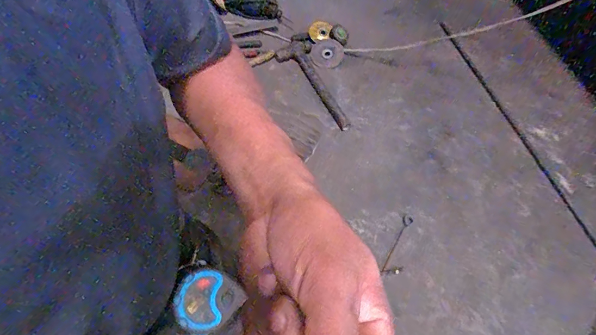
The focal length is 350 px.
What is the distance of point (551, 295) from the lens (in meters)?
0.700

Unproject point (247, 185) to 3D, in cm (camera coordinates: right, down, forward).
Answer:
(-3.7, 1.3, 25.9)

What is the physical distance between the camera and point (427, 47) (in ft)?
3.217

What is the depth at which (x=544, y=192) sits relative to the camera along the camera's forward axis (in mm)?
803

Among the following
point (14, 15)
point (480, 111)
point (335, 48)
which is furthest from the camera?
point (335, 48)

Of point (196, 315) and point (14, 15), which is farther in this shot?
point (196, 315)

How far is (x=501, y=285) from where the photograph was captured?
71.6cm

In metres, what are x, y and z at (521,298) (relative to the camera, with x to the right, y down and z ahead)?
(0.444, 0.261, 0.700)

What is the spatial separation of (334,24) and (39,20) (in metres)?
0.852

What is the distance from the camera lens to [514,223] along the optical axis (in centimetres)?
77.6

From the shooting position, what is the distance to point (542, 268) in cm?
73.0

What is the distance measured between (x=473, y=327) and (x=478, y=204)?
0.267 m

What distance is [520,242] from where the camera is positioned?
760 millimetres

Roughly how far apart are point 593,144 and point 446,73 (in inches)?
14.96

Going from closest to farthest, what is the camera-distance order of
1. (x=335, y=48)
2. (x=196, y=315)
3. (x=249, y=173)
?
(x=249, y=173), (x=196, y=315), (x=335, y=48)

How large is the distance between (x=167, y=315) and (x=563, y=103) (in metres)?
0.959

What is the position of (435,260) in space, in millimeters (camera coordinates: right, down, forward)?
(293, 197, 748)

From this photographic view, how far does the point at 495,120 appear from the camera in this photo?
905 millimetres

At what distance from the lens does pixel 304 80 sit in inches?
38.41

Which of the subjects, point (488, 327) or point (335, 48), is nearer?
point (488, 327)

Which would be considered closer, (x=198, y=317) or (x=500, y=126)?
(x=198, y=317)

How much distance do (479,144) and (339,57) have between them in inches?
17.51

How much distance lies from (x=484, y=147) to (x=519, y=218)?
0.620 feet
